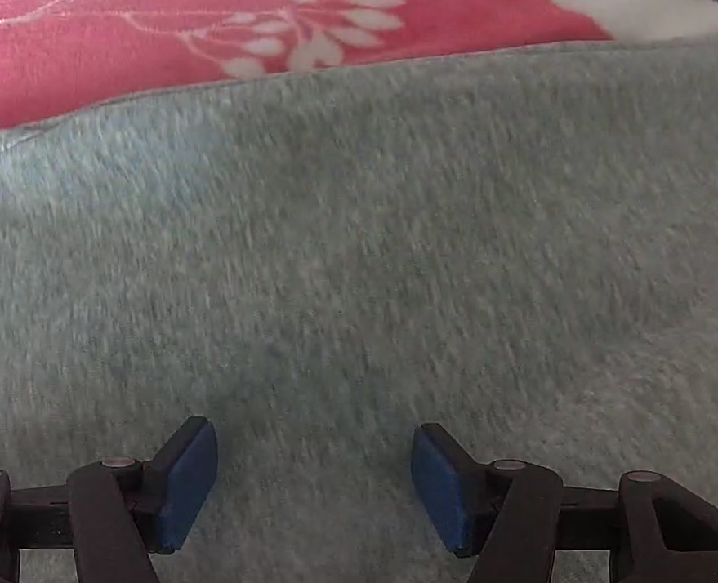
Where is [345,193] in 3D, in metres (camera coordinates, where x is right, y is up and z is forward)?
(-0.004, 0.031, 0.192)

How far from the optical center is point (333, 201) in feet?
0.627

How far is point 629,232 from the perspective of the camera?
19.2 centimetres

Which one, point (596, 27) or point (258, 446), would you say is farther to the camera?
point (596, 27)

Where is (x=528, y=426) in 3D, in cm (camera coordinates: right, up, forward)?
(4.5, -3.5, 15.5)

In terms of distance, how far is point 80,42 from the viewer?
0.241 meters

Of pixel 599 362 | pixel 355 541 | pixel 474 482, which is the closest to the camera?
pixel 474 482

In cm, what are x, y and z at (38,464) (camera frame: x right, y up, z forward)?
(-8.9, -4.9, 15.1)

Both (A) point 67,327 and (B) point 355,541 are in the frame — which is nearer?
(B) point 355,541

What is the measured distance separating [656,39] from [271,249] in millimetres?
195

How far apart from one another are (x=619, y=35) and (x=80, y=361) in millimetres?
246

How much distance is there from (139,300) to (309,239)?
0.055 metres

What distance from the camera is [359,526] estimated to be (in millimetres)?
146

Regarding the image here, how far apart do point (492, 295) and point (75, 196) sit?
0.138 metres

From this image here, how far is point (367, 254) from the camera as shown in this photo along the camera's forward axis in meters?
0.184

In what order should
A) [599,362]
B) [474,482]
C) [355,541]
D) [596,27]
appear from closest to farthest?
[474,482] < [355,541] < [599,362] < [596,27]

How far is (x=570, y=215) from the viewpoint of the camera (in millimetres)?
194

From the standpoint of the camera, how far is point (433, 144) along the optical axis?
0.200 metres

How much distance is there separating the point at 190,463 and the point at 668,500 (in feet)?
0.293

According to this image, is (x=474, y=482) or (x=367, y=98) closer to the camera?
(x=474, y=482)

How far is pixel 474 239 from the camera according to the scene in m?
0.188

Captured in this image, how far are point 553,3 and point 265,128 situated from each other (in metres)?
0.148

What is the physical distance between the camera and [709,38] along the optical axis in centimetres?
23.7
